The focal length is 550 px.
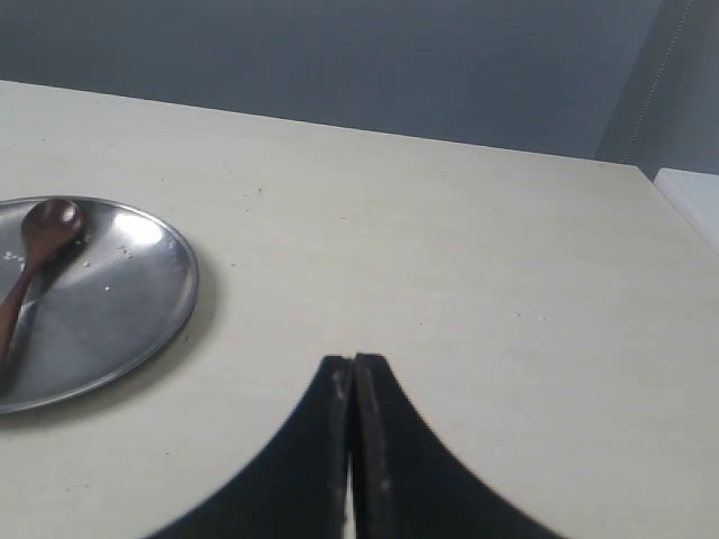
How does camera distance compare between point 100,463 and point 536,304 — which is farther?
point 536,304

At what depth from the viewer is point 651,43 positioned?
2.868ft

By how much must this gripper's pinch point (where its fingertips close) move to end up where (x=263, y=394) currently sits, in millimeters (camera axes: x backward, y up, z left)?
(-209, -55, 55)

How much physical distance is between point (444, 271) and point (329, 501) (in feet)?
1.305

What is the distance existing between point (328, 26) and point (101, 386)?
69.0cm

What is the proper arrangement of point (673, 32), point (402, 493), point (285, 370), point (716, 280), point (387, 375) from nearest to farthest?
1. point (402, 493)
2. point (387, 375)
3. point (285, 370)
4. point (716, 280)
5. point (673, 32)

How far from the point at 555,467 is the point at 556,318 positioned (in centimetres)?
13.6

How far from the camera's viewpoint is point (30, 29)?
2.790ft

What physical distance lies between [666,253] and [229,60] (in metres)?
0.678

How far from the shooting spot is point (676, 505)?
0.309 metres

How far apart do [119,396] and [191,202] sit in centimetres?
21.2

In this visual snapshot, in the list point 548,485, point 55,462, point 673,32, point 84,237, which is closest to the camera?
point 55,462

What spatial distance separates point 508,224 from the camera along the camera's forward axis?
53.3 centimetres

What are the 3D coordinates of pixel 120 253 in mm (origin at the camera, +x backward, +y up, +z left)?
(-407, -4, 173)

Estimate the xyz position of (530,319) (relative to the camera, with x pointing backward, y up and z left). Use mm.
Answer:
(-421, -55, -131)

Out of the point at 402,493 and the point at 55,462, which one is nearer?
the point at 402,493

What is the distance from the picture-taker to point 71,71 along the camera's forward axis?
2.906 ft

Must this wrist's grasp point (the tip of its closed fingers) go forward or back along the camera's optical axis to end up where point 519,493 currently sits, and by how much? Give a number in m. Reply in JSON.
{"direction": "forward", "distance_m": 0.181}

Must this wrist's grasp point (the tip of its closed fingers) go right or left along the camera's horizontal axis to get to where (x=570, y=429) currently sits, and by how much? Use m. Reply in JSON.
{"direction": "right", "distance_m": 0.131}

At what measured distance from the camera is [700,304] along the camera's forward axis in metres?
0.468

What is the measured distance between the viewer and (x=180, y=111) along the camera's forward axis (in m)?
0.635

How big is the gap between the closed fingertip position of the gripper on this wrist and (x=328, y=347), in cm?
25.1

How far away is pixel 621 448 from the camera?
33.5cm

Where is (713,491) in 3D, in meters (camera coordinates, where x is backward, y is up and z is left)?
(-0.320, -0.140, -0.205)

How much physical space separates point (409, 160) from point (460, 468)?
1.822ft

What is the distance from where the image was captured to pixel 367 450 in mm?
81
